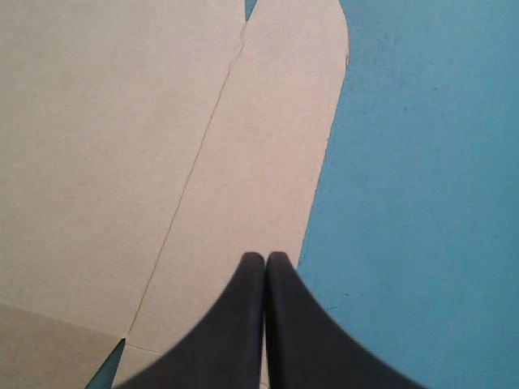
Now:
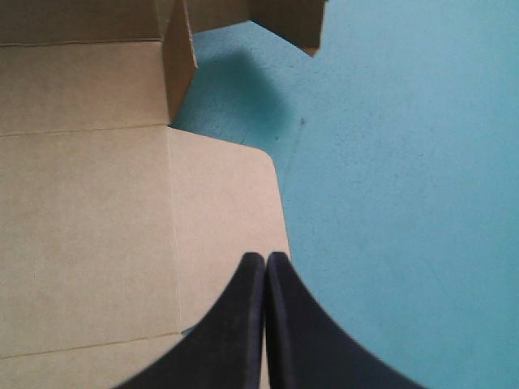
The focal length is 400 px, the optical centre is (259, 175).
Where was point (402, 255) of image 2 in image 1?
[402, 195]
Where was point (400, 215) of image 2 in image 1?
[404, 153]
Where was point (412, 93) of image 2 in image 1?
[433, 18]
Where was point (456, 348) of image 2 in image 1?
[446, 295]
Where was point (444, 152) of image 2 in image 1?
[460, 88]
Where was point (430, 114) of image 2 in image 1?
[449, 44]
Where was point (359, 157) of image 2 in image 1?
[368, 84]
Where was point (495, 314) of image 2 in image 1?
[490, 263]
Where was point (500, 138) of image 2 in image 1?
out of view
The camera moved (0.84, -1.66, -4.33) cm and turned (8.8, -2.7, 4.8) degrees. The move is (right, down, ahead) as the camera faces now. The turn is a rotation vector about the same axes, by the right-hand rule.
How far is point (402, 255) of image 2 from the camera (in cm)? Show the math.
Same point in image 1: (402, 195)
Lens distortion: small
With the camera's turn undone = (402, 195) rotated by (-8.8, 2.7, -4.8) degrees = (430, 245)
Parallax in x = 430 - 402 = 28 px
Pixels from centre = 430 - 259 = 171 px
Depth = (focal length × move right - pixels from centre × move ahead) / parallax = (400 × 0.84 - 171 × (-4.33)) / 28 = (336 - (-740.43)) / 28 = 1076.43 / 28 = 38.4 cm
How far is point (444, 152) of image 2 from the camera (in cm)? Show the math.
Same point in image 1: (460, 88)
Lens distortion: small
With the camera's turn undone = (460, 88) rotated by (-8.8, 2.7, -4.8) degrees = (473, 132)
Parallax in x = 473 - 444 = 29 px
Pixels from centre = 473 - 259 = 214 px
Depth = (focal length × move right - pixels from centre × move ahead) / parallax = (400 × 0.84 - 214 × (-4.33)) / 29 = (336 - (-926.62)) / 29 = 1262.62 / 29 = 43.5 cm
